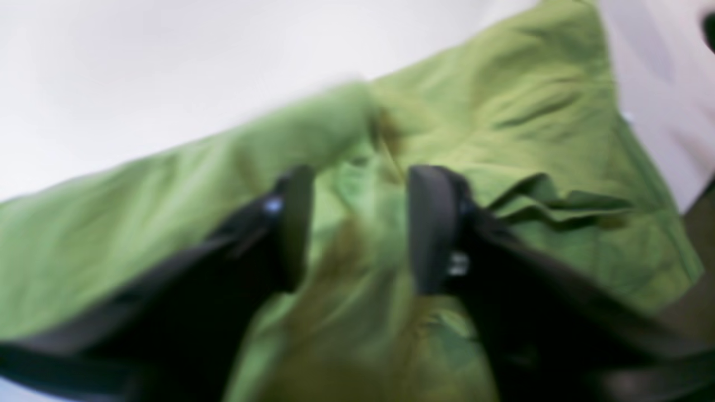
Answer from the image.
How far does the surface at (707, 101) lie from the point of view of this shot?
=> ~0.263 meters.
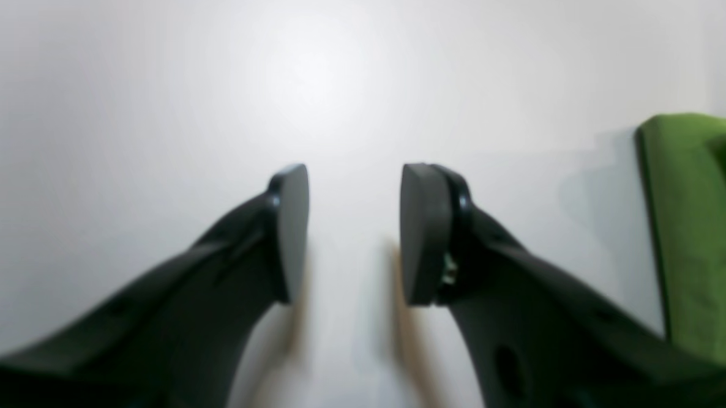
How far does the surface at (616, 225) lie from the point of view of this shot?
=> ~0.160 meters.
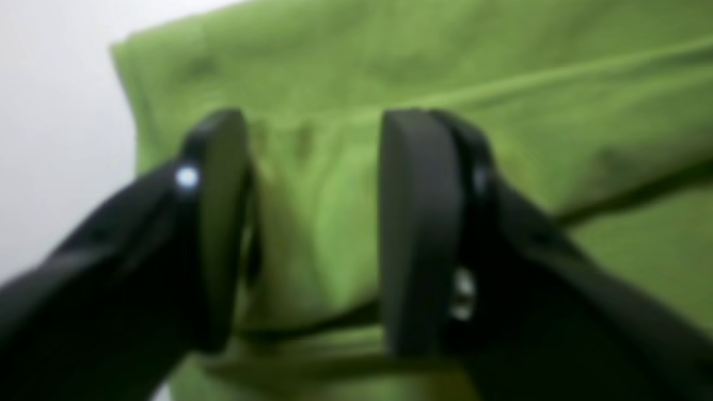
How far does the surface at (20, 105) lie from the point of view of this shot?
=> ~0.161 meters.
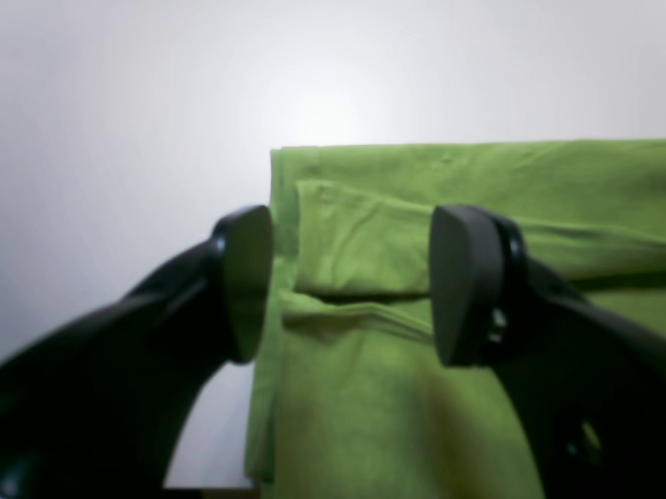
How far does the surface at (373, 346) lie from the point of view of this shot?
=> ~0.177 meters.
